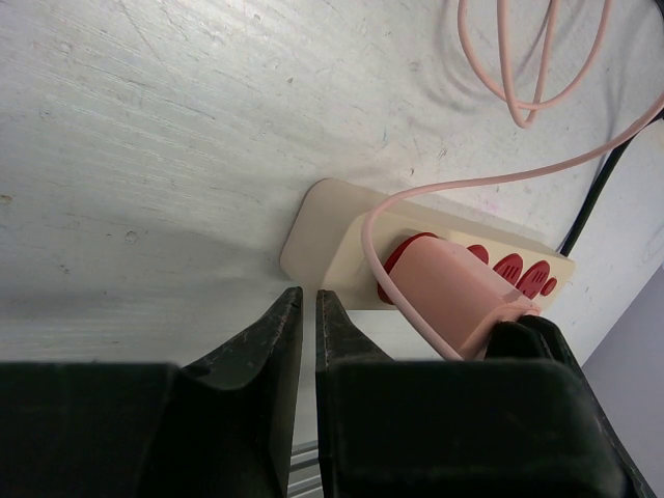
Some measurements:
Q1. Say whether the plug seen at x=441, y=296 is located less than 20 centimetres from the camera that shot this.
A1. Yep.

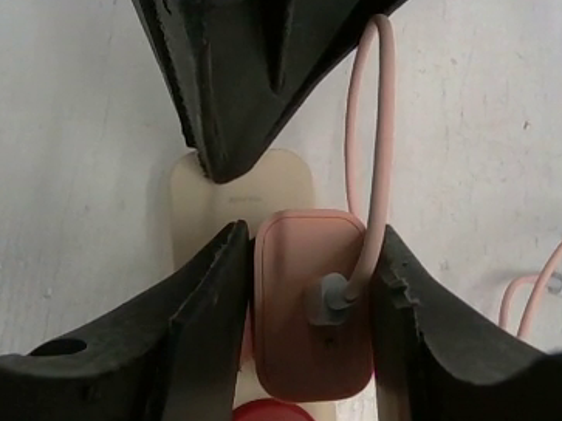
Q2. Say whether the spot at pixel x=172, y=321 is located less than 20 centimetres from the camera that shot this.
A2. Yep.

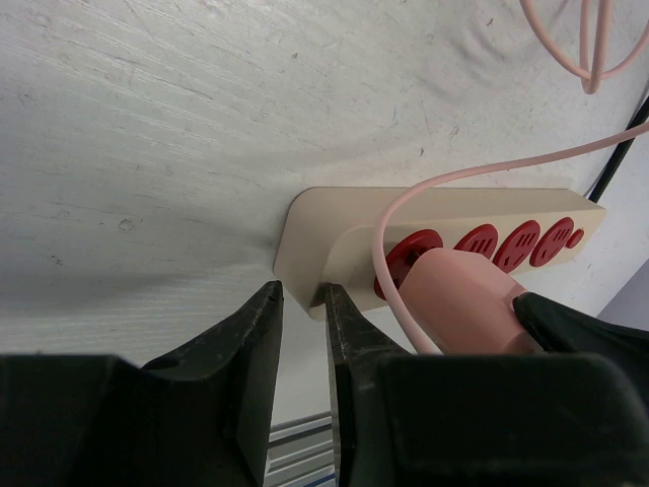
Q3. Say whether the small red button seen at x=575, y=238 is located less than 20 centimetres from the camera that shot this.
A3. Nope.

